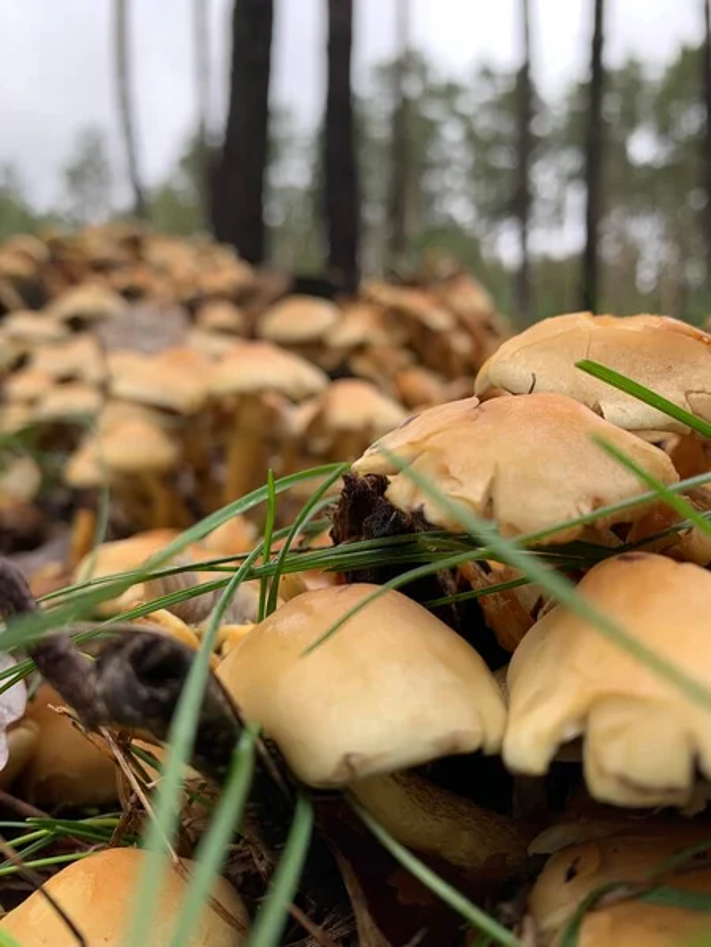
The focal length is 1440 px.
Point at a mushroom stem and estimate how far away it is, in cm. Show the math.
Position in the image: (444, 824)
Edge pixels: (353, 783), (525, 859)
Apparent size = sqrt((525 - 353)^2 + (859 - 783)^2) = 188 px
Actual size ≈ 2.8 cm
Distance from the camera = focal length * actual size / apparent size = 1440 * 2.8 / 188 = 21.4 cm
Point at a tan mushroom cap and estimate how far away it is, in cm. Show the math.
Position in the image: (514, 464)
Edge pixels: (356, 461), (675, 471)
Apparent size = sqrt((675 - 356)^2 + (471 - 461)^2) = 319 px
Actual size ≈ 4.5 cm
Distance from the camera = focal length * actual size / apparent size = 1440 * 4.5 / 319 = 20.3 cm
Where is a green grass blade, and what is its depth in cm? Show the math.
Position in the image: (217, 840)
Edge pixels: (179, 946), (253, 734)
Apparent size = sqrt((253 - 179)^2 + (946 - 734)^2) = 225 px
Actual size ≈ 2.6 cm
Distance from the camera = focal length * actual size / apparent size = 1440 * 2.6 / 225 = 16.6 cm
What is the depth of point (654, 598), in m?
0.19
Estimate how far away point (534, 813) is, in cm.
22.0
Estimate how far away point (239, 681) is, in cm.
19.9
